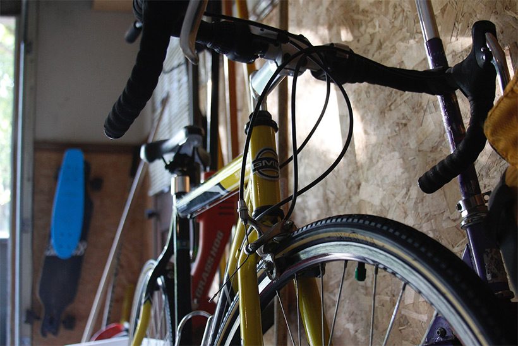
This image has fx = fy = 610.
<question>I need to know which is nearer the camera, the bicycle top tube or the brake lever at column 498, row 61.</question>
<answer>The brake lever.</answer>
<question>I need to know which is nearer the camera, the bicycle saddle or the bicycle cable at column 349, row 109.</question>
<answer>The bicycle cable.</answer>
<question>I need to know which is nearer the camera, the point at column 513, row 229 or the black handlebar tape at column 480, row 107.</question>
<answer>The point at column 513, row 229.</answer>
<question>I need to know which is nearer the camera, the point at column 223, row 222 or the point at column 273, row 186.</question>
<answer>The point at column 273, row 186.</answer>
<question>Now find how far the black handlebar tape at column 480, row 107 is from the bicycle top tube at column 211, row 190.</question>
<answer>24.0 in.</answer>
<question>From where this photo was taken, how far away is the point at column 346, row 60?</question>
<answer>37.2 in.</answer>
<question>How far is the brake lever at column 498, row 61 to the bicycle saddle at column 179, row 147?</question>
<answer>33.7 in.</answer>
<question>Calculate the distance from the point at column 223, row 222 to the bicycle cable at column 349, row 109.</question>
<answer>32.1 in.</answer>
